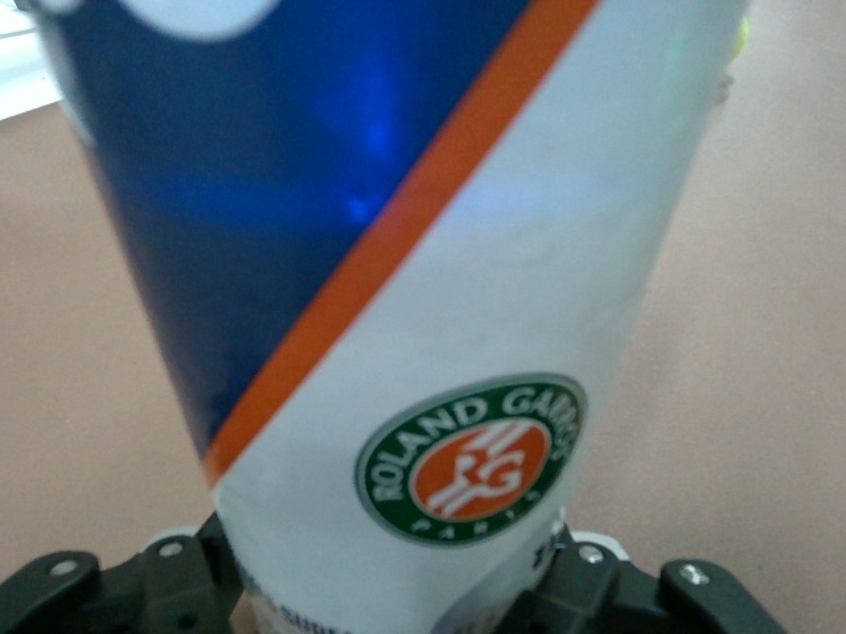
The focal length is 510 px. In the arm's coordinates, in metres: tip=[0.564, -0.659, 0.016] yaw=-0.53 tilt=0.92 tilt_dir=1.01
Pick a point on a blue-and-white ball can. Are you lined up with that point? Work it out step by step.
Blue-and-white ball can: at (397, 304)
Where the gripper would land if it went straight down: (395, 538)
Gap right in the image: about 0.003 m
Gap up in the image: about -0.032 m (as if seen from straight overhead; perspective puts the point's pixel above the landing spot)
Image right, in the arm's axes = (cos(yaw), sin(yaw)) = (cos(-0.53), sin(-0.53)) = (0.863, -0.506)
Image up, in the arm's axes = (-sin(yaw), cos(yaw)) = (0.506, 0.863)
Move = gap right * image right + gap up * image up = 0.003 * (0.863, -0.506) + (-0.032) * (0.506, 0.863) = (-0.014, -0.029) m
Target = tip + move = (0.564, -0.659) + (-0.014, -0.029) = (0.550, -0.688) m
Distance to move = sqrt((-0.014)^2 + (-0.029)^2) = 0.032 m
Lined up (within 0.02 m)? 0.032 >= 0.02, so no
